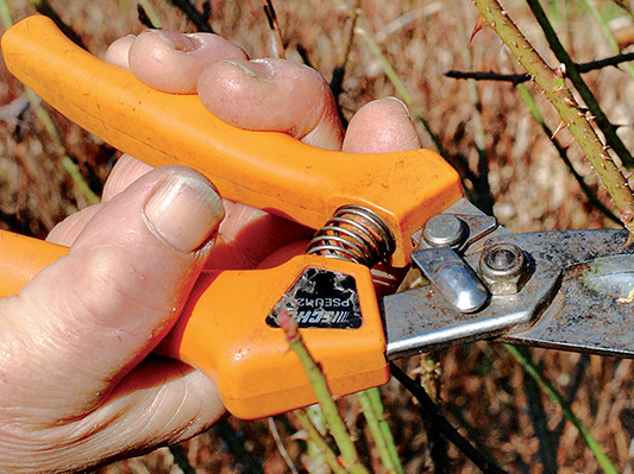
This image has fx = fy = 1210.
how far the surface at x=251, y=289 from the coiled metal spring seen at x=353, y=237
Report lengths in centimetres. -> roughly 3.2cm
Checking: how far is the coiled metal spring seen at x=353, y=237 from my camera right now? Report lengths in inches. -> roughly 12.4in
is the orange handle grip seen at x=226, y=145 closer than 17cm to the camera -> no
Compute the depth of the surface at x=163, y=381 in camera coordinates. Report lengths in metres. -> roughly 0.306m
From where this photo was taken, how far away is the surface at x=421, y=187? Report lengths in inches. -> roughly 12.8in
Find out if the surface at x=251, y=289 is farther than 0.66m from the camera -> no
